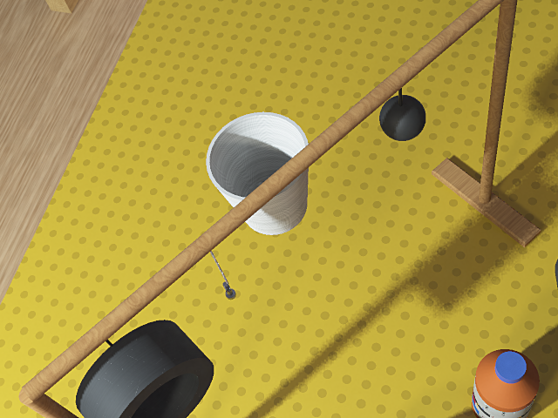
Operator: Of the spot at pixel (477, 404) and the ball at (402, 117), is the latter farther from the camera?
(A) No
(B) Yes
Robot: A
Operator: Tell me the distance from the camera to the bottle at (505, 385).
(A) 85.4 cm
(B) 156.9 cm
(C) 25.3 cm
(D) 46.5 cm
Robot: A
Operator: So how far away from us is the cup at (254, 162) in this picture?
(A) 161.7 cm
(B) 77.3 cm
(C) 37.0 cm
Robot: B
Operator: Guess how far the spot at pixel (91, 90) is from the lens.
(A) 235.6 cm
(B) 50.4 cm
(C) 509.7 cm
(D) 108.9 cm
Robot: A
